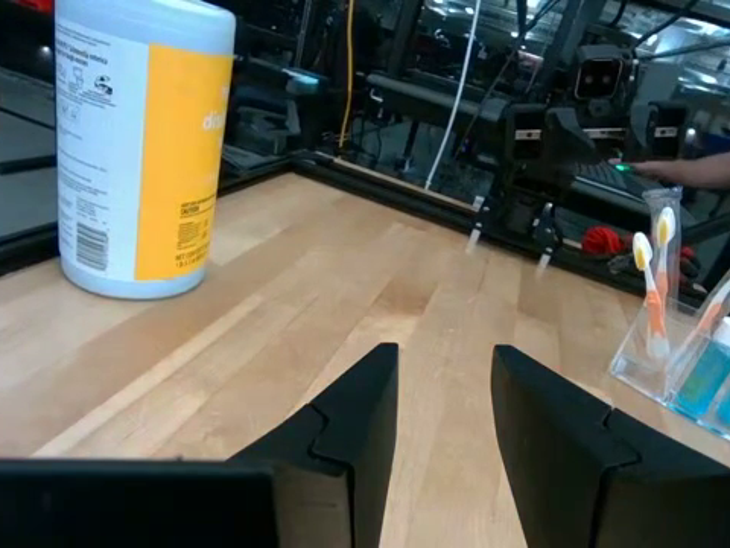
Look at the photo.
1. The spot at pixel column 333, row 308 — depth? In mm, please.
449 mm
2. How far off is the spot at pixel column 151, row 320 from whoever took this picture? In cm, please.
36.9 cm
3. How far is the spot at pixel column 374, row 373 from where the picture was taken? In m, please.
0.087 m
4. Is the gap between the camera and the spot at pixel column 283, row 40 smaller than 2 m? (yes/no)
no
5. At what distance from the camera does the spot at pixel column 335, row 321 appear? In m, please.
0.429 m
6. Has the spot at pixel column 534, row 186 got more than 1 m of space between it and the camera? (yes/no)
no
